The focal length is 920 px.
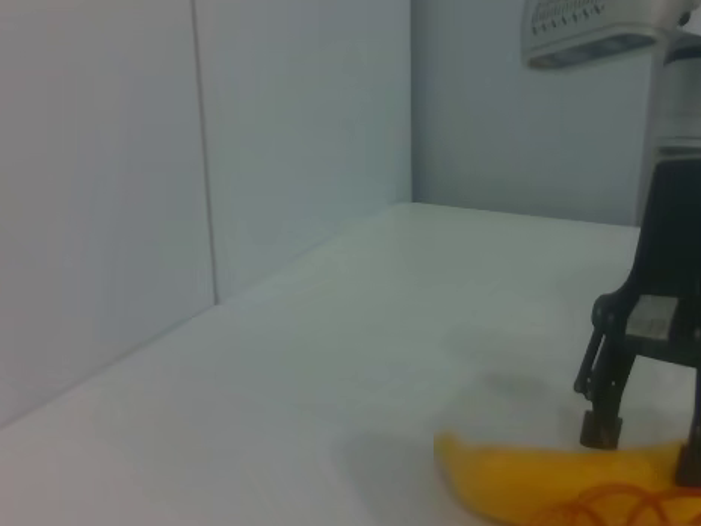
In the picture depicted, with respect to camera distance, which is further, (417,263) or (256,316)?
(417,263)

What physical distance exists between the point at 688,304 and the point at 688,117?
3.32 inches

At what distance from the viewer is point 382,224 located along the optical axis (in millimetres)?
928

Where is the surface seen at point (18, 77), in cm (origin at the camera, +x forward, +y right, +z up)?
(51.8, -18.7, 10.5)

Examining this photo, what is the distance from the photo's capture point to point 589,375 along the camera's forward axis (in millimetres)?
472

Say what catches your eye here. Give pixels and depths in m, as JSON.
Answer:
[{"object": "grey wall", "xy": [82, 108], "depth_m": 0.564}, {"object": "banana", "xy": [526, 479], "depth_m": 0.442}]

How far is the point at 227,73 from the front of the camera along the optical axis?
0.688 metres

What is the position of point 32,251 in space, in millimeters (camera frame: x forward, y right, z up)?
(546, -189, 7)

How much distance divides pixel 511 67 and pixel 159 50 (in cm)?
43.0

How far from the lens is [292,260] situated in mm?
815

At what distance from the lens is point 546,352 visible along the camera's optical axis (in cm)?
63.2

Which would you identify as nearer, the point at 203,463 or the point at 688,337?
the point at 688,337

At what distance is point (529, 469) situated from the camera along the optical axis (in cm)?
44.5

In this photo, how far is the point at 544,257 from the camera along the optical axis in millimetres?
816

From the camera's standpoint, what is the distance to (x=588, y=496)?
381mm

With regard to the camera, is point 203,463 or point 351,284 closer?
point 203,463

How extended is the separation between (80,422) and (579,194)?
57.4 centimetres

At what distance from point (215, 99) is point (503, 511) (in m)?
0.377
